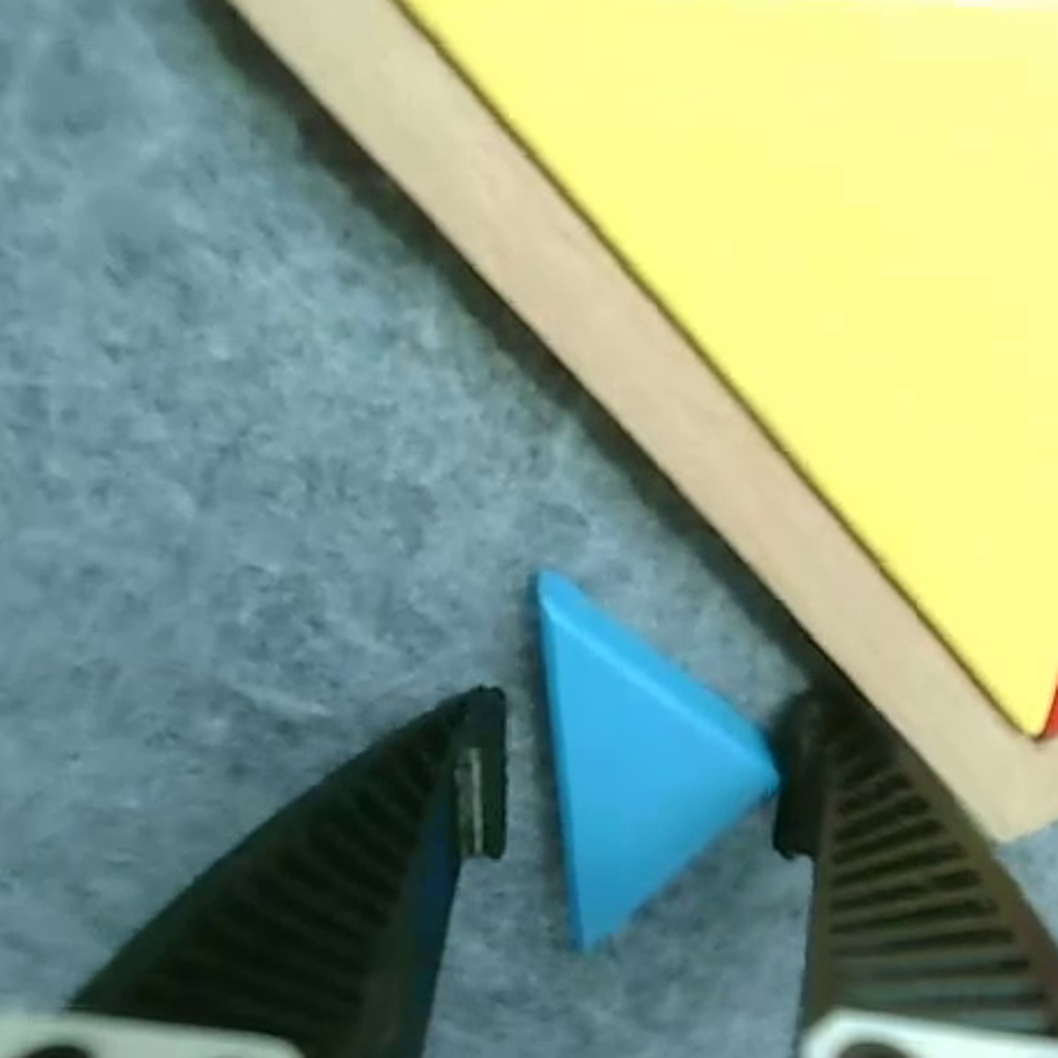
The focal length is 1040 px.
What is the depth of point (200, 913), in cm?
8.6
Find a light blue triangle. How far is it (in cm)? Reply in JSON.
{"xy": [663, 767], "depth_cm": 10.9}
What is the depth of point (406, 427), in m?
0.11
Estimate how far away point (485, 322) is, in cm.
10.1
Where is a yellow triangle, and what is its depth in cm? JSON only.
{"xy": [904, 211], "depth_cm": 8.7}
